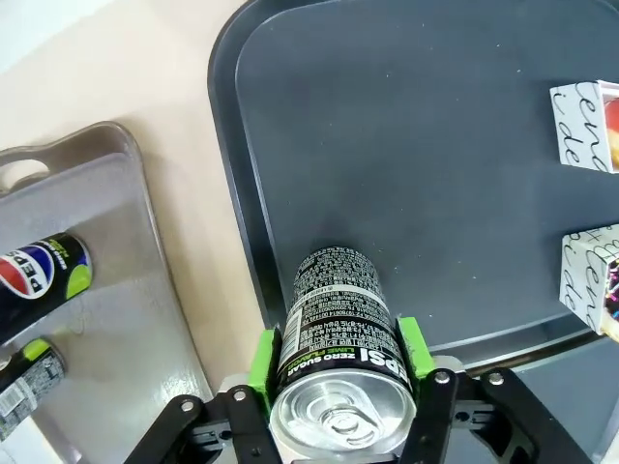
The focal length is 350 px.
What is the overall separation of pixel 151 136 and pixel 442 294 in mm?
221

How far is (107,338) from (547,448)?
0.302 metres

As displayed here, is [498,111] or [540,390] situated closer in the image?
[498,111]

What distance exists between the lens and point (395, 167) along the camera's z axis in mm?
201

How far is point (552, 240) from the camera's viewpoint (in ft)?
0.679

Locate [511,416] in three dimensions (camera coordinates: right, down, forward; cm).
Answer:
(5.3, 4.5, 7.7)

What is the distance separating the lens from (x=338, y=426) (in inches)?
3.99

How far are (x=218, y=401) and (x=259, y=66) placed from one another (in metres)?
0.181

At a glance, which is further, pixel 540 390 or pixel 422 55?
pixel 540 390

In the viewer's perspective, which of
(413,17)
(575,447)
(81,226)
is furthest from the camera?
(81,226)

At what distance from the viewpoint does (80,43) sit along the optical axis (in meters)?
0.185

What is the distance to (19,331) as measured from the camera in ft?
0.505

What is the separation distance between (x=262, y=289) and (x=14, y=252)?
0.561 feet

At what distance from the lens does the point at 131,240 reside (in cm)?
22.4

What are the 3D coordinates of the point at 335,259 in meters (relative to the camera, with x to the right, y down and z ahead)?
(0.010, 0.005, 0.180)

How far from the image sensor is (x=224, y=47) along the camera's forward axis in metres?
0.181

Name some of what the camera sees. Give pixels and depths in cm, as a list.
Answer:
- can [335,318]: 12.2 cm
- tray [417,145]: 19.6 cm

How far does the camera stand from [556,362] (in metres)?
0.237
